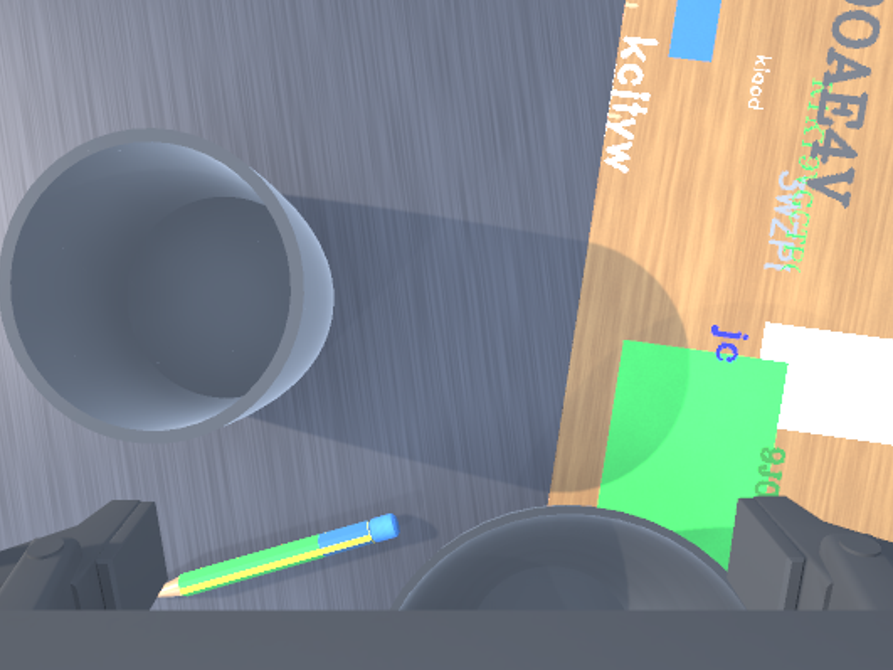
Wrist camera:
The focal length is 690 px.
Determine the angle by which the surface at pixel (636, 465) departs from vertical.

roughly 90°

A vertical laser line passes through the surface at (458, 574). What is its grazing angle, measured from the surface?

roughly 41°

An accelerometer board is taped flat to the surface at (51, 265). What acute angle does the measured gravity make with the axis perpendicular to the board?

roughly 89°

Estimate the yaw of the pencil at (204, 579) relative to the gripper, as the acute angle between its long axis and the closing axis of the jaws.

roughly 16°

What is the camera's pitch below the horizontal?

roughly 89°

